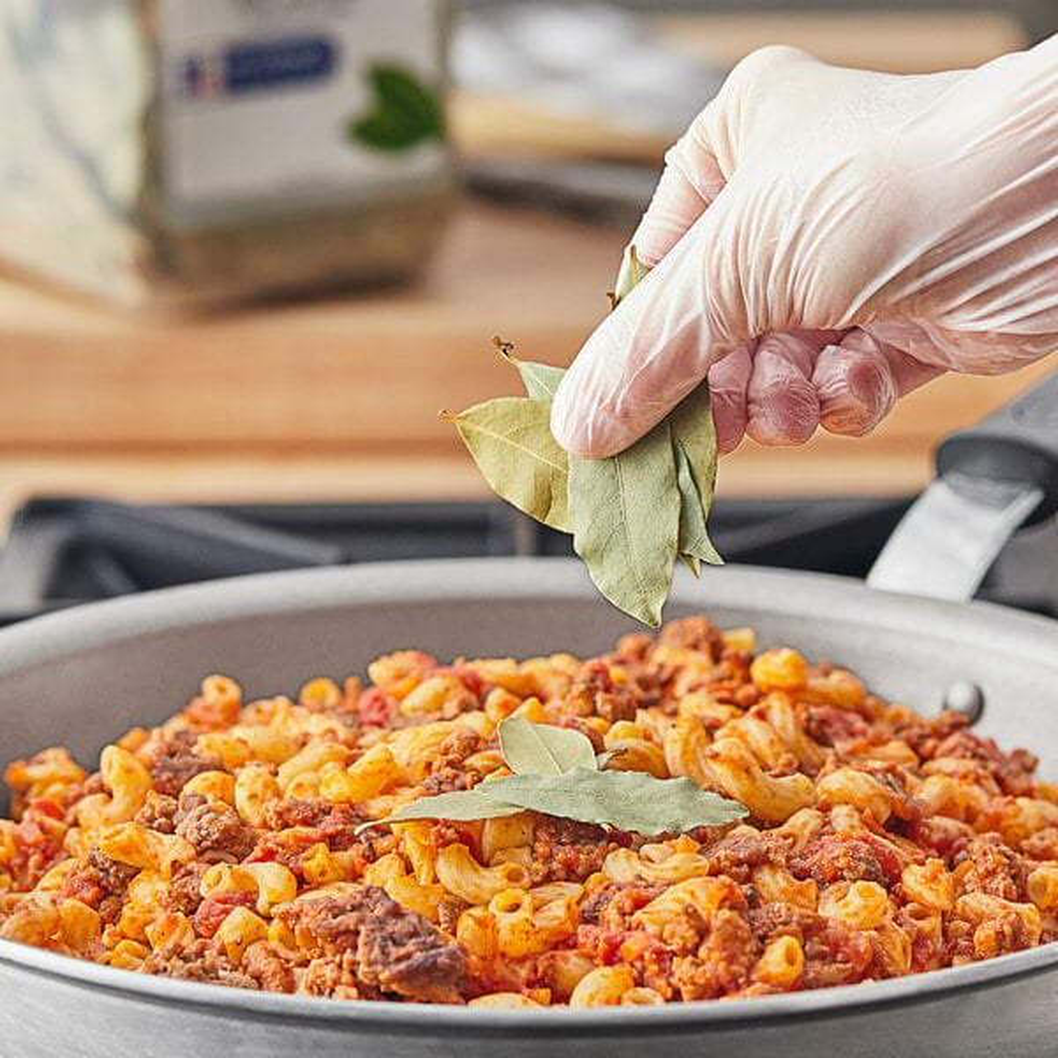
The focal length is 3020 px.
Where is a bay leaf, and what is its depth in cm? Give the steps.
Pixel: (619, 799)
Endpoints: (478, 789), (746, 813)
Span in the image = sqrt((746 - 478)^2 + (813 - 789)^2) = 269 px
True span ≈ 6.5 cm
Depth = focal length * true span / span in the image = 3020 * 6.5 / 269 = 73.0 cm
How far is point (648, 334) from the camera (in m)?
0.74
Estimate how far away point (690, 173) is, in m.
0.81
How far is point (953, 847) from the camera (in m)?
0.76
